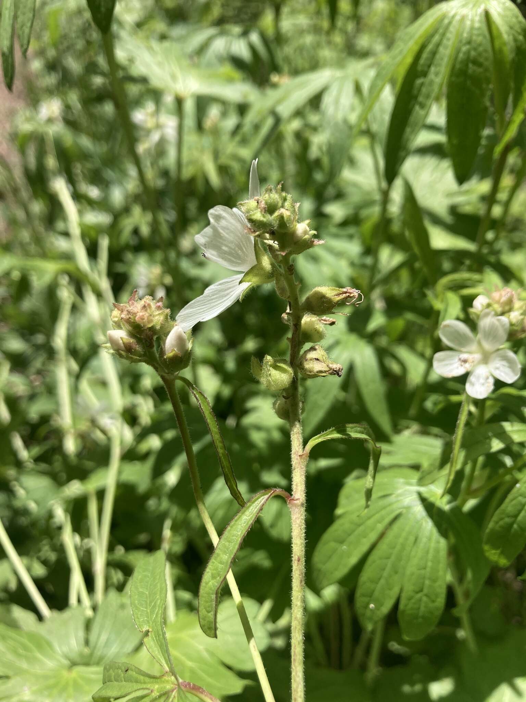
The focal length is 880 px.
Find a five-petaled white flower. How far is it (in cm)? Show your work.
Location: (226, 255)
Endpoints: (186, 330), (256, 159)
Apparent size = √((256 - 186)² + (330 - 159)²) = 185 px
Actual size ≈ 3.6 cm
Depth = focal length · actual size / apparent size = 880 · 3.6 / 185 = 17.1 cm
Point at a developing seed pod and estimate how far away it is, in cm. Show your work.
Location: (329, 299)
Endpoints: (301, 304), (361, 293)
Apparent size = √((361 - 301)² + (304 - 293)²) = 61 px
Actual size ≈ 1.2 cm
Depth = focal length · actual size / apparent size = 880 · 1.2 / 61 = 17.3 cm
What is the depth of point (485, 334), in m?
0.204
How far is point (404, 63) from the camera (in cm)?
22.8
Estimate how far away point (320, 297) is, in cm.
17.2
